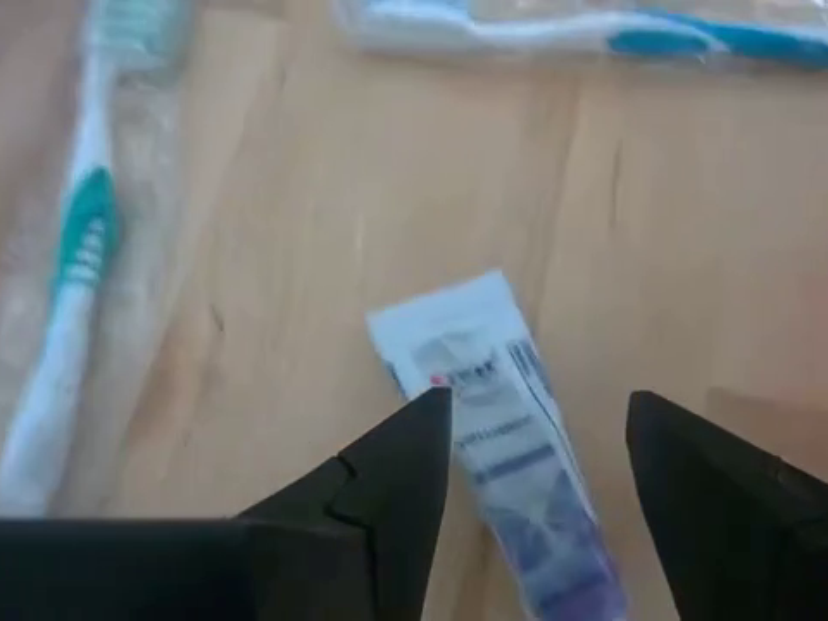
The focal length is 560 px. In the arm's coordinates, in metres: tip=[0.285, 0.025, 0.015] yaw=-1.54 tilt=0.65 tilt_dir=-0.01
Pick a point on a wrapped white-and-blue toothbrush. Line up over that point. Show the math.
Wrapped white-and-blue toothbrush: at (642, 40)
Where the gripper would land: (542, 418)
Offset right in the image ≈ 0.031 m
Offset up in the image ≈ 0.108 m
Image right, in the arm's axes = (cos(yaw), sin(yaw)) = (cos(-1.54), sin(-1.54)) = (0.031, -1.000)
Image up, in the arm's axes = (-sin(yaw), cos(yaw)) = (1.000, 0.031)
Move = offset right × image right + offset up × image up = 0.031 × (0.031, -1.000) + 0.108 × (1.000, 0.031) = (0.109, -0.028) m
Goal = tip + move = (0.285, 0.025) + (0.109, -0.028) = (0.394, -0.003) m
Length of the move = √(0.109² + (-0.028)²) = 0.113 m
Lined up to begin with (within 0.02 m)? 0.113 ≥ 0.02, so no
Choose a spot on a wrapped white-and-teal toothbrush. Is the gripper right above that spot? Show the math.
Wrapped white-and-teal toothbrush: at (69, 283)
Where the gripper would land: (542, 418)
Offset right in the image ≈ -0.113 m
Offset up in the image ≈ 0.031 m
Image right, in the arm's axes = (cos(yaw), sin(yaw)) = (cos(-1.54), sin(-1.54)) = (0.031, -1.000)
Image up, in the arm's axes = (-sin(yaw), cos(yaw)) = (1.000, 0.031)
Move = offset right × image right + offset up × image up = -0.113 × (0.031, -1.000) + 0.031 × (1.000, 0.031) = (0.027, 0.114) m
Goal = tip + move = (0.285, 0.025) + (0.027, 0.114) = (0.312, 0.139) m
Length of the move = √(0.027² + 0.114²) = 0.117 m
Lined up (within 0.02 m)? 0.117 ≥ 0.02, so no
